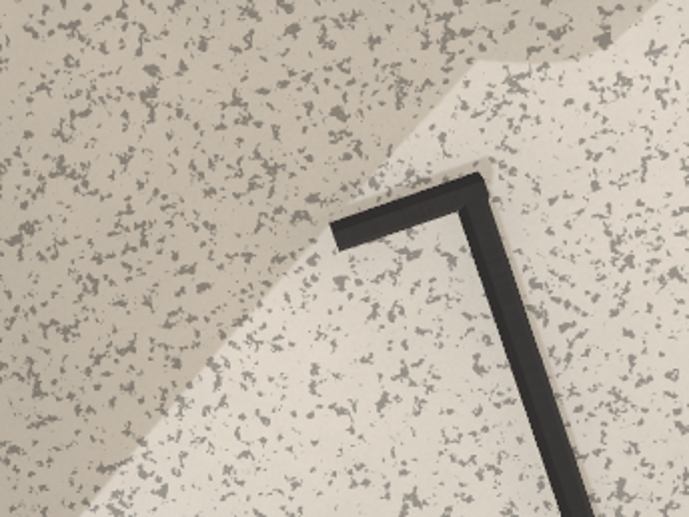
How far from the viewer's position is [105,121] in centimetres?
19.5

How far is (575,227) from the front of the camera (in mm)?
210

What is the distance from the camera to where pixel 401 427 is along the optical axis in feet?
0.707

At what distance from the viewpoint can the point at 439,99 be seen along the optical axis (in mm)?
201

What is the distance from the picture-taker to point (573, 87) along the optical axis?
8.02 inches

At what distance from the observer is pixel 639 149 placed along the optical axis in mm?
208

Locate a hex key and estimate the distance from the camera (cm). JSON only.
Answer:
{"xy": [507, 321], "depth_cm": 20.7}

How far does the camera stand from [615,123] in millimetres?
206
